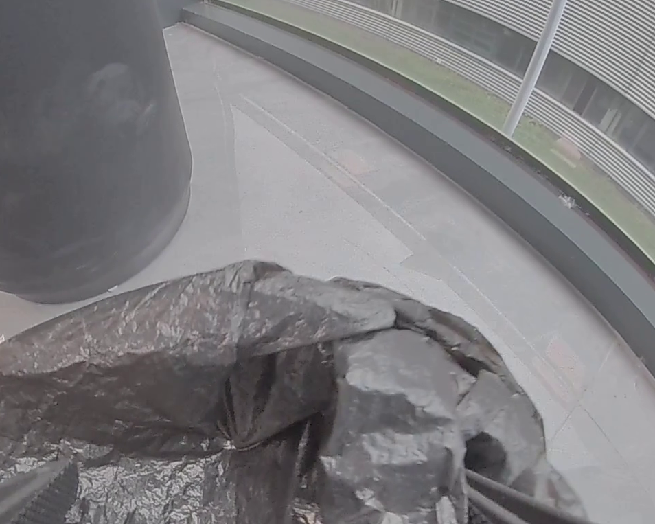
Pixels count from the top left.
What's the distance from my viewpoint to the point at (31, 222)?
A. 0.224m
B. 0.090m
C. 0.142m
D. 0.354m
A
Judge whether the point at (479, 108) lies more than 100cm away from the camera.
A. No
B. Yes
A
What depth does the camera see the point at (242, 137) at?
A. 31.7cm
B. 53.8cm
B
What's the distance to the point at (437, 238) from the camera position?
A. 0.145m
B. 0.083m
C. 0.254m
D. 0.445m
D
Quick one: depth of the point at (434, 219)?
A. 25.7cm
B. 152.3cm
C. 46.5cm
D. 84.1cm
C
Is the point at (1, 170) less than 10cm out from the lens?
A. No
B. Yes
A
